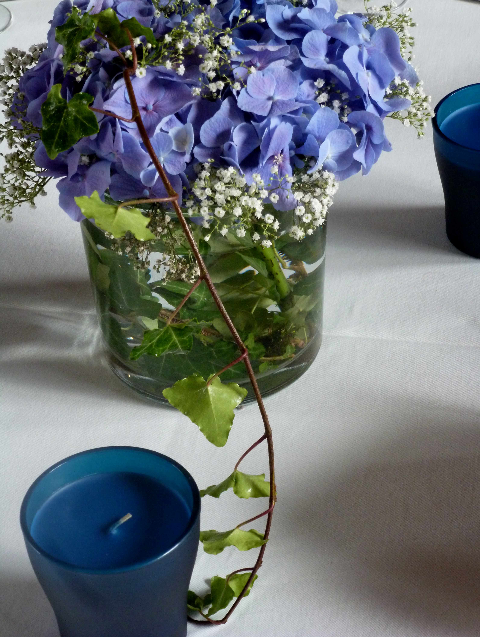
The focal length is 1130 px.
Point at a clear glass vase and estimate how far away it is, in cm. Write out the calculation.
Pixel: (209, 346)
Edges: (98, 315), (322, 307)
Size in pixels = √((322 - 98)² + (315 - 307)²) = 224 px
True size ≈ 14.6 cm
Distance from the camera = focal length · true size / size in pixels = 1130 · 14.6 / 224 = 73.7 cm
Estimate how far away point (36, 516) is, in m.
0.590
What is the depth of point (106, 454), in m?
0.611
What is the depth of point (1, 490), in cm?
73.5
